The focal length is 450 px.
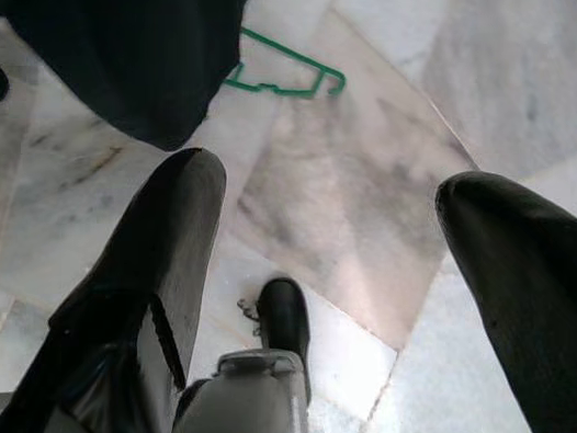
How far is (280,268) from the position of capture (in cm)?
64.9

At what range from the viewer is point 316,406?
64.5 centimetres

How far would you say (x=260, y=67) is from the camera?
653 millimetres

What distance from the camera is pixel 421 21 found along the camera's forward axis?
0.668 m

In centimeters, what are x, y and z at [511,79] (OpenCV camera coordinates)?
(33.6, -20.6, 67.1)

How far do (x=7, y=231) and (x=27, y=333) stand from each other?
152 mm

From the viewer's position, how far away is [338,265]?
65.2 cm

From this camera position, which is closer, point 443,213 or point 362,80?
point 443,213

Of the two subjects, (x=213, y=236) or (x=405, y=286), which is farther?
(x=405, y=286)

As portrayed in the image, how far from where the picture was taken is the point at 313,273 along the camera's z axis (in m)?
0.650

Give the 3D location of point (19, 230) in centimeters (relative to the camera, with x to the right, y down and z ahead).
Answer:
(-39.6, 2.1, 63.9)

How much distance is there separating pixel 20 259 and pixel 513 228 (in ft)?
2.336

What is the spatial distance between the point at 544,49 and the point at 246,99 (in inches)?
17.97

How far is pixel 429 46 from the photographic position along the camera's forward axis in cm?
66.7

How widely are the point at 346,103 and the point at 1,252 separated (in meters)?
0.553

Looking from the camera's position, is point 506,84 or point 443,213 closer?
point 443,213

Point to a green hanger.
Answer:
[284,80]

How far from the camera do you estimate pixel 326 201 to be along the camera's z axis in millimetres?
654
